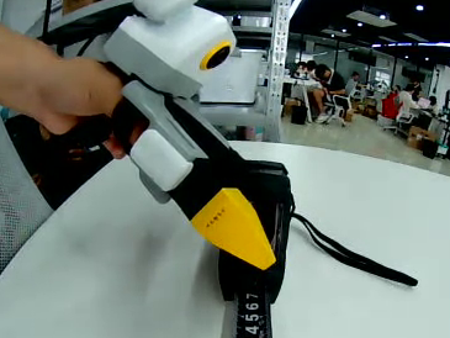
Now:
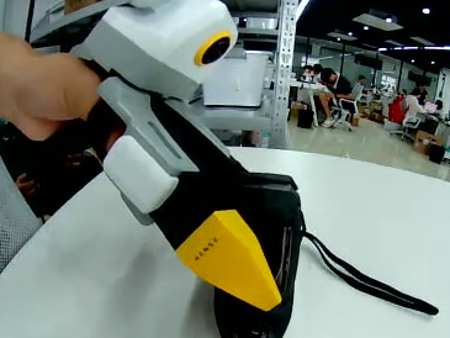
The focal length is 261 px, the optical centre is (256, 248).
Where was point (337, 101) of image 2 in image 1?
[330, 97]
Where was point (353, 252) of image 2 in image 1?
[339, 232]
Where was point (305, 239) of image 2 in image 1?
[294, 219]
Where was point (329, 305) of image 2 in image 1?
[318, 277]
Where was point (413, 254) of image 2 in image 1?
[397, 236]
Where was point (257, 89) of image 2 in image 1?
[250, 86]
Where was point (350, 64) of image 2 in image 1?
[344, 60]
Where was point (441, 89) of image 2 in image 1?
[435, 85]
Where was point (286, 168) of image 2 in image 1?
[279, 158]
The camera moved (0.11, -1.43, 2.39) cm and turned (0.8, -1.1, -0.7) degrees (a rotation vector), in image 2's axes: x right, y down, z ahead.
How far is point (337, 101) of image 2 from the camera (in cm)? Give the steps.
In image 1: (330, 97)
Lens distortion: too large to triangulate
Depth by eye ≈ 360.8 cm
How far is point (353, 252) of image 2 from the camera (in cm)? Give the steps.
In image 1: (339, 232)
Lens distortion: too large to triangulate
Depth by eye ≈ 23.3 cm
